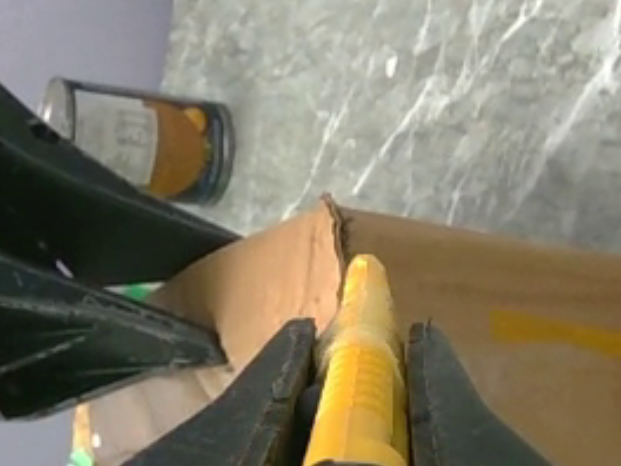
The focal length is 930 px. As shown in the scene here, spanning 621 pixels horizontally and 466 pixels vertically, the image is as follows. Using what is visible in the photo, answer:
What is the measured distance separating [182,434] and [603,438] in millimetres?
183

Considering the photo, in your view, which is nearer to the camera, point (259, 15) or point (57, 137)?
point (57, 137)

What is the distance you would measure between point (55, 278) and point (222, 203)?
349mm

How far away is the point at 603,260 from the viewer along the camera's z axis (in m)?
0.27

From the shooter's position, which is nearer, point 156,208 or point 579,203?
point 156,208

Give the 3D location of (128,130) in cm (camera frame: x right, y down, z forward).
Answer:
(-11.1, -6.3, 58.1)

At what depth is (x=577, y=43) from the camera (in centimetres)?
34.9

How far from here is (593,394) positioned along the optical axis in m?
0.25

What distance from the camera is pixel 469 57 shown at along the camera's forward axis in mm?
407

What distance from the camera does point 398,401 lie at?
4.49 inches

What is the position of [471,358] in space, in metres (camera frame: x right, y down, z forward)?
(0.042, 0.033, 0.238)

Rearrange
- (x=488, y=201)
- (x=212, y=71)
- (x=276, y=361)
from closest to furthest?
(x=276, y=361) < (x=488, y=201) < (x=212, y=71)

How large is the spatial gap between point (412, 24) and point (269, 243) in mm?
222

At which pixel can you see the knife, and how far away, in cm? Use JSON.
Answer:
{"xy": [361, 278], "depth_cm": 16.5}

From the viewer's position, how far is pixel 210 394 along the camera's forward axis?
0.960ft

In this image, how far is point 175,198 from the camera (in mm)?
620

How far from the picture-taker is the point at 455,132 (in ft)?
1.35

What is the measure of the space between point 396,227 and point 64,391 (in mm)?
132
